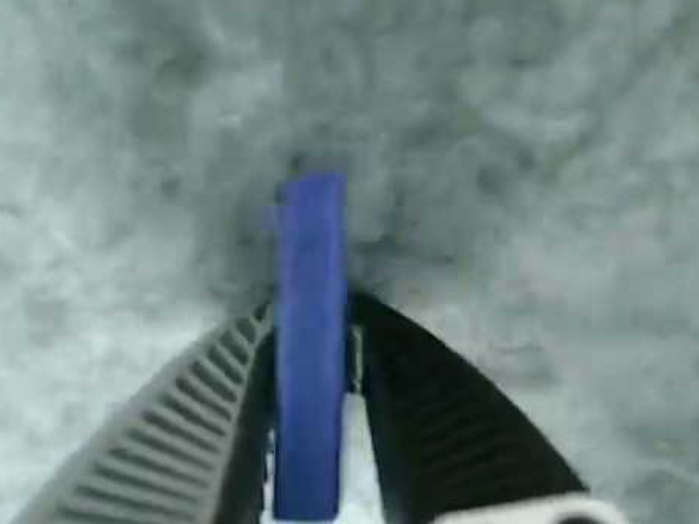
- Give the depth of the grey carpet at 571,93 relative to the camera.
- approx. 105 millimeters
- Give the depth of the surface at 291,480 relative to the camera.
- approx. 106 millimeters
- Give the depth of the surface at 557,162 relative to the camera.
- approx. 114 millimeters
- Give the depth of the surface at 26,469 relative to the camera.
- approx. 157 millimeters
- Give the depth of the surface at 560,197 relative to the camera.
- approx. 119 millimeters
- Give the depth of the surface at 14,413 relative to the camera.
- approx. 144 millimeters
